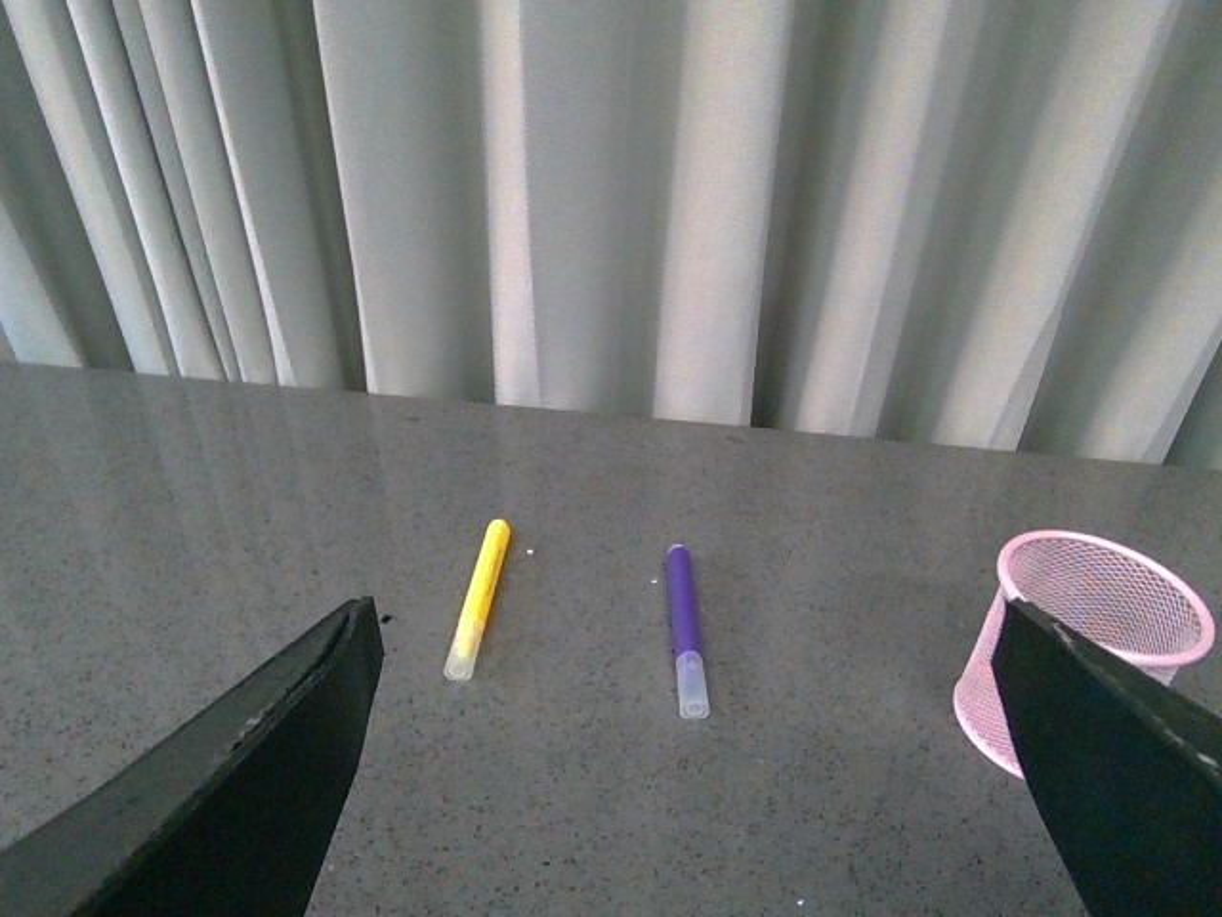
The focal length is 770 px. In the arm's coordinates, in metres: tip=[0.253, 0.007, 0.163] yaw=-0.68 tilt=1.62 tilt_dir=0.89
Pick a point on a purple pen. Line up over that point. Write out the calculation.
Purple pen: at (682, 627)
Spot straight below the gripper: below the image
Error right in the image ≈ 0.042 m
Error up in the image ≈ 0.276 m
Image right, in the arm's axes = (cos(yaw), sin(yaw)) = (cos(-0.68), sin(-0.68)) = (0.778, -0.629)
Image up, in the arm's axes = (-sin(yaw), cos(yaw)) = (0.629, 0.778)
Move = error right * image right + error up * image up = 0.042 * (0.778, -0.629) + 0.276 * (0.629, 0.778) = (0.206, 0.188) m
Goal = tip + move = (0.253, 0.007) + (0.206, 0.188) = (0.459, 0.195) m
Distance to move = sqrt(0.206^2 + 0.188^2) = 0.279 m
Lined up before moving (within 0.02 m)? 0.279 >= 0.02, so no
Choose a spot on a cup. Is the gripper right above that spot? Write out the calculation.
Cup: at (1104, 585)
Spot straight below the gripper: below the image
Error right in the image ≈ 0.245 m
Error up in the image ≈ 0.229 m
Image right, in the arm's axes = (cos(yaw), sin(yaw)) = (cos(-0.68), sin(-0.68)) = (0.778, -0.629)
Image up, in the arm's axes = (-sin(yaw), cos(yaw)) = (0.629, 0.778)
Move = error right * image right + error up * image up = 0.245 * (0.778, -0.629) + 0.229 * (0.629, 0.778) = (0.335, 0.024) m
Goal = tip + move = (0.253, 0.007) + (0.335, 0.024) = (0.588, 0.031) m
Distance to move = sqrt(0.335^2 + 0.024^2) = 0.336 m
Lined up (within 0.02 m)? 0.336 >= 0.02, so no
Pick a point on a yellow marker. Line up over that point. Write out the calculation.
Yellow marker: at (480, 598)
Spot straight below the gripper: below the image
Error right in the image ≈ -0.079 m
Error up in the image ≈ 0.291 m
Image right, in the arm's axes = (cos(yaw), sin(yaw)) = (cos(-0.68), sin(-0.68)) = (0.778, -0.629)
Image up, in the arm's axes = (-sin(yaw), cos(yaw)) = (0.629, 0.778)
Move = error right * image right + error up * image up = -0.079 * (0.778, -0.629) + 0.291 * (0.629, 0.778) = (0.122, 0.276) m
Goal = tip + move = (0.253, 0.007) + (0.122, 0.276) = (0.375, 0.283) m
Distance to move = sqrt(0.122^2 + 0.276^2) = 0.302 m
Lined up before moving (within 0.02 m)? 0.302 >= 0.02, so no
